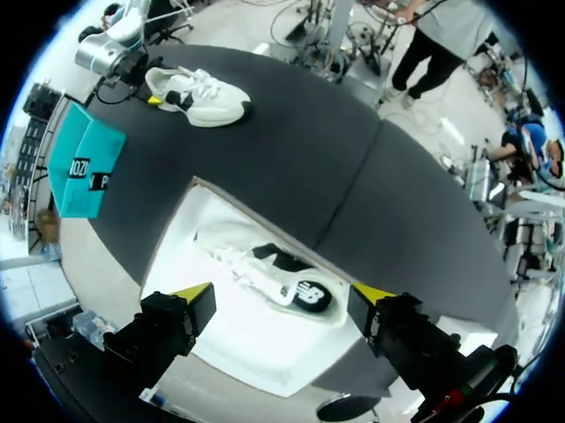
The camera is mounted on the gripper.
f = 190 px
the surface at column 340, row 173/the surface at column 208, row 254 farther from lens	The surface at column 340, row 173.
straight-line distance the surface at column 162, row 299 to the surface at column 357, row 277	36.3 cm.
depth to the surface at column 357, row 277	35.4 cm.
